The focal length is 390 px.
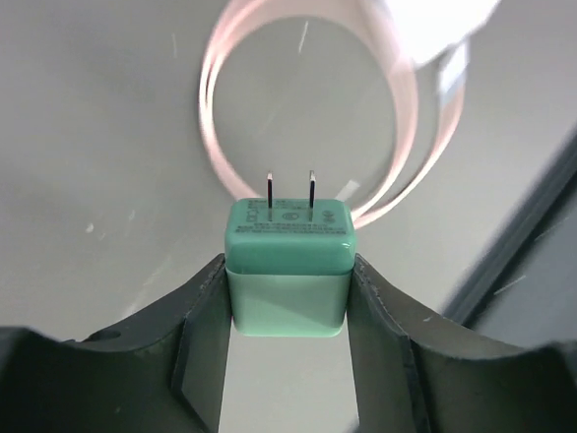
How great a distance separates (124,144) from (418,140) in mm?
170

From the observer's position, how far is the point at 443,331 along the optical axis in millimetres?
76

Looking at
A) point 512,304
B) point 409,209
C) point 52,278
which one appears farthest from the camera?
point 512,304

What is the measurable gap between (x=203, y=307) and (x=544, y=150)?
280 mm

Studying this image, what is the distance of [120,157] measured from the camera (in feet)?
0.62

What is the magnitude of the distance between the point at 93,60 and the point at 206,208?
89 mm

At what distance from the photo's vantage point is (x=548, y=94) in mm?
262

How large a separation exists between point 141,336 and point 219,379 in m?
0.05

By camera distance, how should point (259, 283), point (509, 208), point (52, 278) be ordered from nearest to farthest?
point (259, 283) < point (52, 278) < point (509, 208)

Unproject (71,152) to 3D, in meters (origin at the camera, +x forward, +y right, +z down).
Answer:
(0.183, -0.104, -0.031)

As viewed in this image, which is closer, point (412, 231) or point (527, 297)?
point (412, 231)

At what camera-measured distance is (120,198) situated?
0.20 m

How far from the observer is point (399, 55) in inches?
8.67

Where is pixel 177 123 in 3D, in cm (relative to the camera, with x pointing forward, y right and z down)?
(19.4, -5.6, -4.7)

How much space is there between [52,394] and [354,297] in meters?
0.09

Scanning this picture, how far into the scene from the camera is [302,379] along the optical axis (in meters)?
0.26

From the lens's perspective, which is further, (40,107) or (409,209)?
(409,209)

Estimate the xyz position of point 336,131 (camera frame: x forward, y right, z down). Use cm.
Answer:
(22.1, 2.7, -4.9)

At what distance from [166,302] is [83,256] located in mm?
125

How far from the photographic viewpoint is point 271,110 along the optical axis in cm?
20.7

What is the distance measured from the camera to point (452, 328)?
0.256 ft

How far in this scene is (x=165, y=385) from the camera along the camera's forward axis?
2.73 inches

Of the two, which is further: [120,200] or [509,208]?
[509,208]
